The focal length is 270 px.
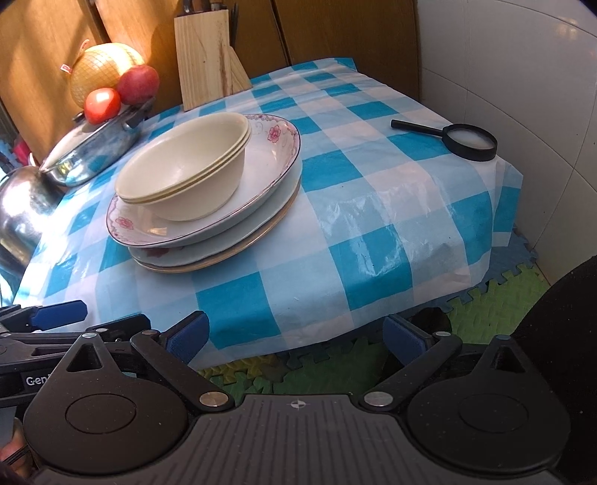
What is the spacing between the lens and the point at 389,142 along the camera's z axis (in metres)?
0.270

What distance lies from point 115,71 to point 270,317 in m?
0.525

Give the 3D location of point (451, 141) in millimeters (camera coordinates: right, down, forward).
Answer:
(156, -112, 236)

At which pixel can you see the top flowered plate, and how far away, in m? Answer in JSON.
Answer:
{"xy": [276, 149], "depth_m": 0.236}

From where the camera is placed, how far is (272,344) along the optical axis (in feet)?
0.699

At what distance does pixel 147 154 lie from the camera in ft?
0.695

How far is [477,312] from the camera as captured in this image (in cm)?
40.7

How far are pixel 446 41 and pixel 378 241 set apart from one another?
0.631 m

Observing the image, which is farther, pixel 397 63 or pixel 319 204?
pixel 397 63

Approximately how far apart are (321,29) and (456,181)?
542 mm

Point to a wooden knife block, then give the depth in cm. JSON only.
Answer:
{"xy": [207, 56], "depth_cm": 43.6}

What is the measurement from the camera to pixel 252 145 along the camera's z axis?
254 mm

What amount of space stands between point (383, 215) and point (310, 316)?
9.8cm

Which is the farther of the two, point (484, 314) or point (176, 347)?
point (484, 314)

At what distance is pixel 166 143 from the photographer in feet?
0.726

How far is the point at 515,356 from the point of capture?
0.205ft

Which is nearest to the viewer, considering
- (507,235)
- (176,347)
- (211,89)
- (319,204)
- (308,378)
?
(176,347)

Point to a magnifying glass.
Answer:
(468,141)

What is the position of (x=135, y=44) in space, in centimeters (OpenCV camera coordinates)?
(-35.9, -46.3, 40.9)

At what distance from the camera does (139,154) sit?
8.17 inches
